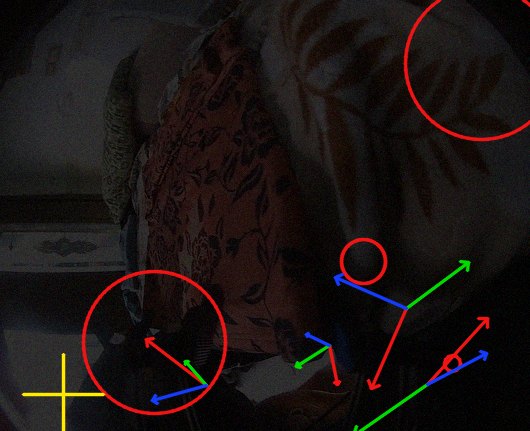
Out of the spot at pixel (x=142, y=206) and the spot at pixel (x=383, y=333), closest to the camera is the spot at pixel (x=383, y=333).
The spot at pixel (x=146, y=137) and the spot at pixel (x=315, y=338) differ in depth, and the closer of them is the spot at pixel (x=315, y=338).
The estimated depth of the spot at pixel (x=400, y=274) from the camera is 9 cm.
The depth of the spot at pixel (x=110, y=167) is 64 cm.
